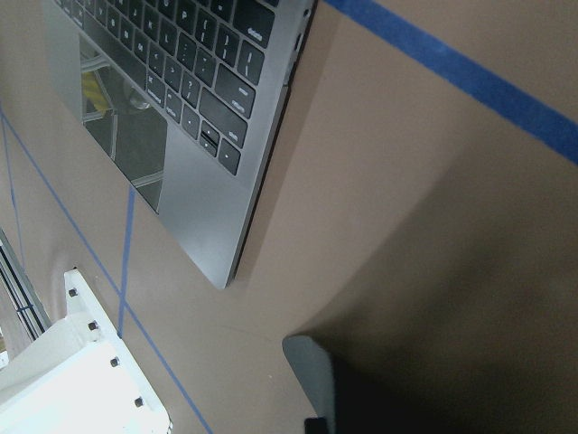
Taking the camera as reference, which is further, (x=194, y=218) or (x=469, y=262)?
(x=194, y=218)

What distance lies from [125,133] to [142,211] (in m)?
0.072

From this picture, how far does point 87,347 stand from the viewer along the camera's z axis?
510 millimetres

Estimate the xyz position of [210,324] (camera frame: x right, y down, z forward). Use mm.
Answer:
(-63, 87, 334)

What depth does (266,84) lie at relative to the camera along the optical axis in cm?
19.9

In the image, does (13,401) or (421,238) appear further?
(13,401)

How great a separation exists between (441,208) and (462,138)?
0.028 metres

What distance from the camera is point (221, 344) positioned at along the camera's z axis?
33.2 cm

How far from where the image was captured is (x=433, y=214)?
0.545 ft

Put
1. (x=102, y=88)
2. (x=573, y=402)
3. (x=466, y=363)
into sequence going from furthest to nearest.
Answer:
(x=102, y=88)
(x=466, y=363)
(x=573, y=402)

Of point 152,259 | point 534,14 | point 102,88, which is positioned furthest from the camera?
point 152,259

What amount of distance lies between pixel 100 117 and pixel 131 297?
0.199 m

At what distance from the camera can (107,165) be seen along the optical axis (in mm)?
392

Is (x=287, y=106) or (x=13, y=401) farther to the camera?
(x=13, y=401)

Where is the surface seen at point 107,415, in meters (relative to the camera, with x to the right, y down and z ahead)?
(-0.218, 0.239, 0.497)

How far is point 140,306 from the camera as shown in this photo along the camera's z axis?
0.440 metres

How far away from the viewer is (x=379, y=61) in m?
0.163

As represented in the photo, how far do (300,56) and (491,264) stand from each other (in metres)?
0.120

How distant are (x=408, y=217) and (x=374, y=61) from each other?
0.064m

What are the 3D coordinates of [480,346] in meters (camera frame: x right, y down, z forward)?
(0.077, 0.053, 0.168)

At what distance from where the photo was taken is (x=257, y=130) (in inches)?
8.39

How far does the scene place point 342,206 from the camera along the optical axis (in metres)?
0.198

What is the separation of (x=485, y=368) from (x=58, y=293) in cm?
73.3
